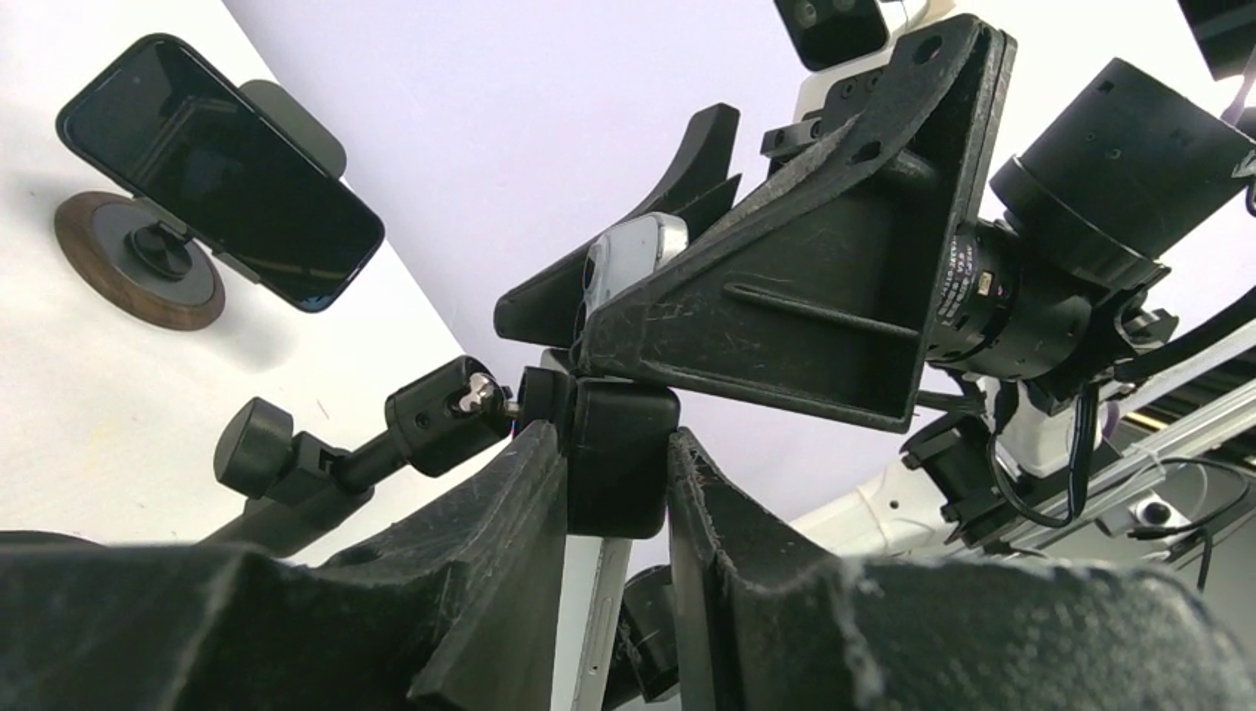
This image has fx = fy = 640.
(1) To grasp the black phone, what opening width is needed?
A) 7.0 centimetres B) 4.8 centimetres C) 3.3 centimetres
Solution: A) 7.0 centimetres
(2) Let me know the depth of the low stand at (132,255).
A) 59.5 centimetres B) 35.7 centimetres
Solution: B) 35.7 centimetres
